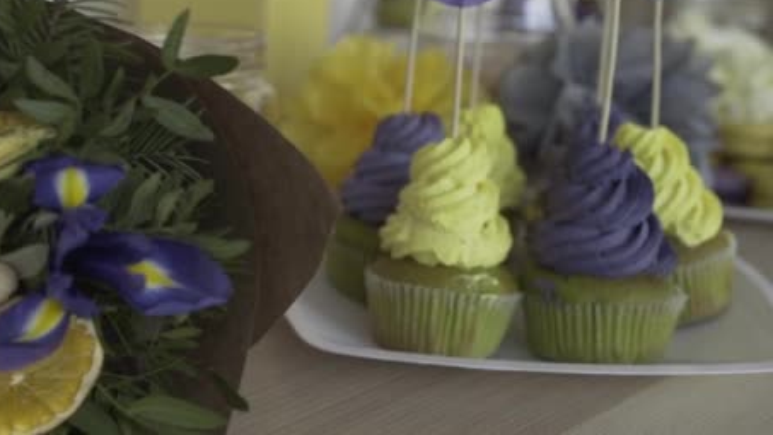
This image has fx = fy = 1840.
Operator: For this image, determine the depth of the wooden skewer stick at 613,52.
[a] 31.4 inches
[b] 9.6 inches
[c] 21.2 inches
[d] 14.2 inches
Robot: a
Operator: how far the gray tissue paper pom-pom at 574,89 from the purple frosting swirl at 601,217
[a] 13.4 inches
[b] 20.8 inches
[c] 8.6 inches
[d] 5.6 inches
Robot: c
Operator: Checking: how far is the wooden skewer stick at 613,52 from the yellow tissue paper pom-pom at 360,99?
[a] 10.3 inches
[b] 7.3 inches
Robot: b
Operator: Report the point-to-point distance between the cupcake at 599,265 and the green cupcake liner at 601,330.
Robot: 1.1 inches
Operator: I want to know how far the green cupcake liner at 601,330 is from the camera.
[a] 16.4 inches
[b] 30.3 inches
Robot: b
Operator: Need to know the nearer one: the cupcake at 599,265 or point 70,183.
[a] point 70,183
[b] the cupcake at 599,265
Robot: a
Operator: Find the distance between point 429,67 and point 635,202.
[a] 17.6 inches
[b] 4.4 inches
[c] 35.4 inches
[d] 8.8 inches
Robot: d
Operator: Compared with the gray tissue paper pom-pom at 574,89, is the purple frosting swirl at 601,217 farther from the camera?
[a] Yes
[b] No
Robot: b
